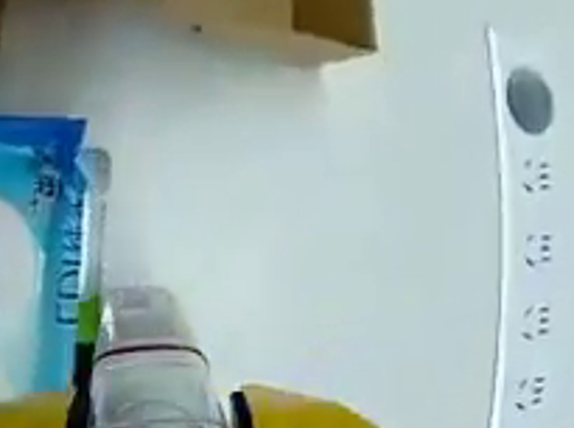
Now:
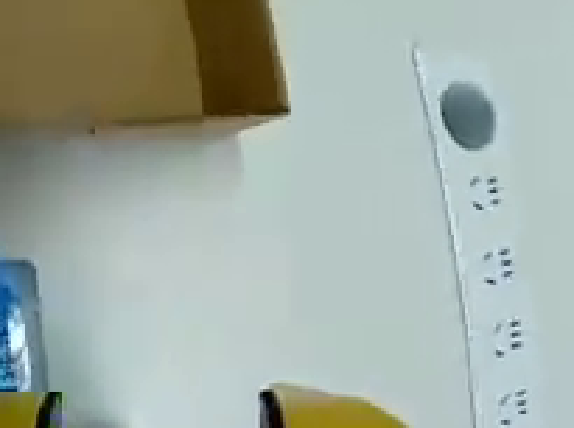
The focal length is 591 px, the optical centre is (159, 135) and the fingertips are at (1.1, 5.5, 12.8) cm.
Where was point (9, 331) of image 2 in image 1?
[83, 205]
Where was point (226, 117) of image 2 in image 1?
[317, 38]
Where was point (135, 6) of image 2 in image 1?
out of view
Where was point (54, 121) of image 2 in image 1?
[163, 2]
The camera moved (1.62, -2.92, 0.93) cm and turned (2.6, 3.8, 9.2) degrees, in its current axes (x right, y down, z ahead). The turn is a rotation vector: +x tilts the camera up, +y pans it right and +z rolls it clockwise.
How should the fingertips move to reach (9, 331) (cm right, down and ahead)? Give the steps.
Same point in image 1: (83, 205)
Lens distortion: too large to triangulate
Depth by eye ≈ 19.1 cm
Right of the camera ≈ -5.2 cm
Down from the camera ≈ 6.8 cm
Offset = (right, down, depth) − fingertips = (-5.2, 6.8, 19.1) − (1.1, 5.5, 12.8) = (-6.3, 1.3, 6.3) cm
Between the fingers? no
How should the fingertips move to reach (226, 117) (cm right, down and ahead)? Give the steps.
Same point in image 1: (317, 38)
Lens distortion: small
With the camera's turn undone = (317, 38) rotated by (-2.6, -3.8, -9.2) degrees = (260, 46)
Disparity in y = 46 − 117 = -71 px
Pixels from centre = 46 − 135 = -89 px
Depth = (focal length × move down − pixels from centre × move ahead) / disparity = (591 × (-2.92) − (-89) × 0.93) / (-71) = (-1725.72 − (-82.77)) / (-71) = -1642.95 / (-71) = 23.1 cm
Right of the camera = (x − centre x) × depth / focal length = (226 − 159) × 23.1 / 591 = 2.6 cm
Down from the camera = (y − centre y) × depth / focal length = (117 − 135) × 23.1 / 591 = -0.7 cm
Offset = (right, down, depth) − fingertips = (2.6, -0.7, 23.1) − (1.1, 5.5, 12.8) = (1.5, -6.2, 10.3) cm
Between the fingers? no
